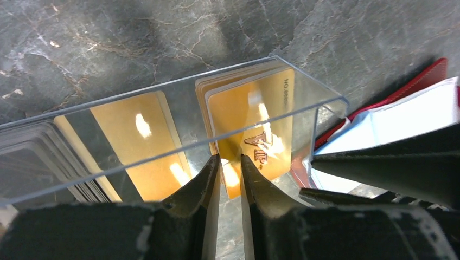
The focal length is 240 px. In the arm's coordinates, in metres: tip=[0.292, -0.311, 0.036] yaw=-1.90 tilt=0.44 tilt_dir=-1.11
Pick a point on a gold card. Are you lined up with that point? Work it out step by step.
Gold card: pixel (254, 99)
Where the gripper would land: (229, 158)
Error right in the image ≈ 0.016 m
Error up in the image ≈ 0.038 m
Image right, in the arm's axes = (cos(yaw), sin(yaw)) = (cos(-1.90), sin(-1.90)) = (-0.323, -0.946)
Image up, in the arm's axes = (-sin(yaw), cos(yaw)) = (0.946, -0.323)
Move = error right × image right + error up × image up = 0.016 × (-0.323, -0.946) + 0.038 × (0.946, -0.323) = (0.031, -0.027) m
Target = tip + move = (0.292, -0.311) + (0.031, -0.027) = (0.323, -0.338) m
Length of the move = √(0.031² + (-0.027)²) = 0.041 m
Lined up (within 0.02 m)? 0.041 ≥ 0.02, so no
